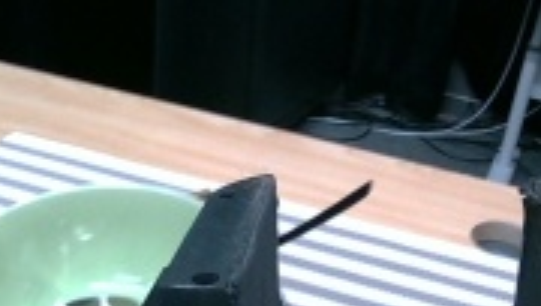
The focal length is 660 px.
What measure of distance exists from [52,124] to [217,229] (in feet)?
1.718

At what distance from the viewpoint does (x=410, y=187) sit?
51.2cm

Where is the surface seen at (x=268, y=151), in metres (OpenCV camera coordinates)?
(0.000, 0.000, 0.556)

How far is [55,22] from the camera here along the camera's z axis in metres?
1.575

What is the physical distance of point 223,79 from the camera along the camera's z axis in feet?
5.529

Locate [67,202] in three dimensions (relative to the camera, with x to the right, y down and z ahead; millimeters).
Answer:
(-102, 26, 344)

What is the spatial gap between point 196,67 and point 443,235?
130.9 centimetres

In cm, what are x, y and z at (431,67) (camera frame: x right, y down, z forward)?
(52.3, -27.5, 210.0)

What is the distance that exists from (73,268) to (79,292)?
13mm

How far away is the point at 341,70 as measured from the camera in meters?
2.189

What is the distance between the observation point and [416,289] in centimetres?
39.8

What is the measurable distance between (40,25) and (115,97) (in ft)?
3.237

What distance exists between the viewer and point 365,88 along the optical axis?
88.94 inches

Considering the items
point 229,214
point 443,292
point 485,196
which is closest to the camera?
point 229,214

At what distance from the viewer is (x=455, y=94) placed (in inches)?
84.54

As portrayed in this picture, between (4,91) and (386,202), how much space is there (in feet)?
1.226

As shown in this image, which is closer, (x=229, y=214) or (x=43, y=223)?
(x=229, y=214)

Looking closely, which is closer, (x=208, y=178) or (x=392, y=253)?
(x=392, y=253)

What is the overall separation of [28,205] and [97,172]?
17.9 centimetres

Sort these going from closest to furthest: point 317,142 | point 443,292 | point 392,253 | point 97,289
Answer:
point 97,289, point 443,292, point 392,253, point 317,142

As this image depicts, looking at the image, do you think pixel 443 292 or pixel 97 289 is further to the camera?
pixel 443 292

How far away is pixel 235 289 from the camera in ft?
0.242

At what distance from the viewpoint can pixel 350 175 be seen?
1.730 ft
